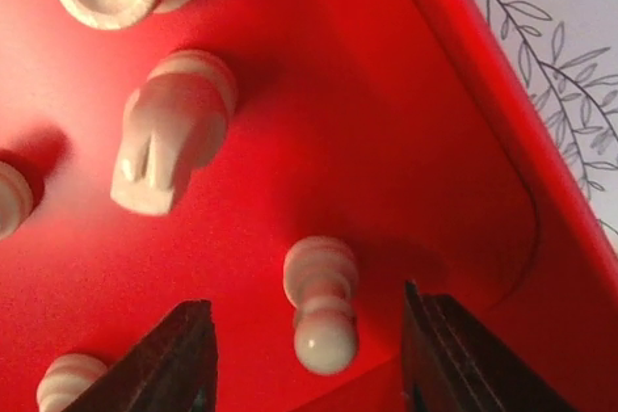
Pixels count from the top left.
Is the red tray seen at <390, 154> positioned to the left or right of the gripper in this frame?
Right.
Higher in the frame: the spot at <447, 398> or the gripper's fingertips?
The gripper's fingertips.
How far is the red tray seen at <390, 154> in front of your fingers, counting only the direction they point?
28mm.
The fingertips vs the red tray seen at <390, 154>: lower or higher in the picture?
Lower.
